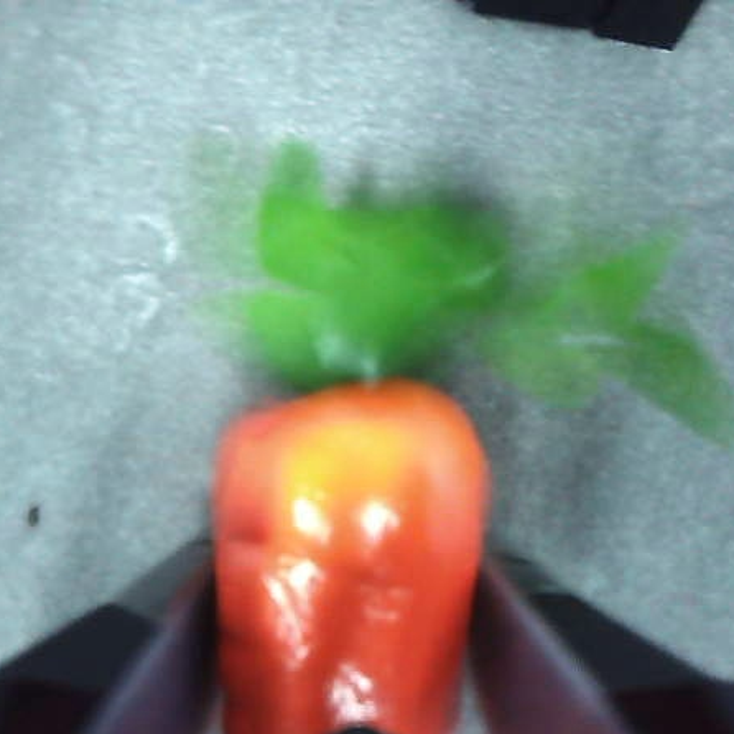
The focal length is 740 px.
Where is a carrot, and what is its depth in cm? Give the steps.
Position in the image: (351, 478)
Edges: (218, 585), (474, 585)
Apparent size = 474 - 218 = 256 px
True size ≈ 3.6 cm
Depth = focal length · true size / apparent size = 740 · 3.6 / 256 = 10.4 cm
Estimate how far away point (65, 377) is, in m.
0.144
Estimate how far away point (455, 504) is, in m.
0.103
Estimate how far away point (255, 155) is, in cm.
15.0
